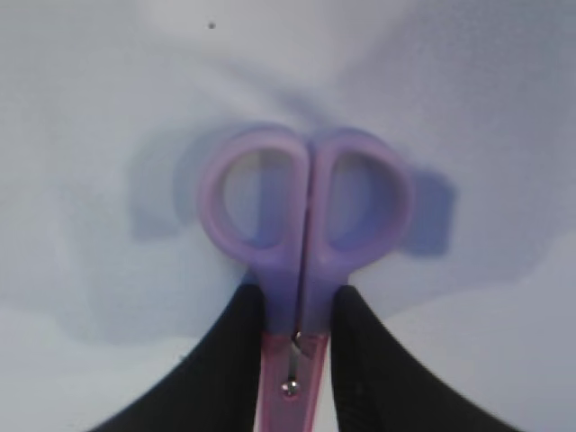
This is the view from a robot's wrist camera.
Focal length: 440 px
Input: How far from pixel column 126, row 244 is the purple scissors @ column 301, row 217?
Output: 4.5 cm.
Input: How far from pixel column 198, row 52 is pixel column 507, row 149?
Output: 7.6 cm.
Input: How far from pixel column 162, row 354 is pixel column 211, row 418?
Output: 6.6 cm.
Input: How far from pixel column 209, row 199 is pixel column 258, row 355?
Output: 3.8 cm.
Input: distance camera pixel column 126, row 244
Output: 11.2 cm.
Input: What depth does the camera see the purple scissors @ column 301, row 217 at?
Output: 10.9 cm.
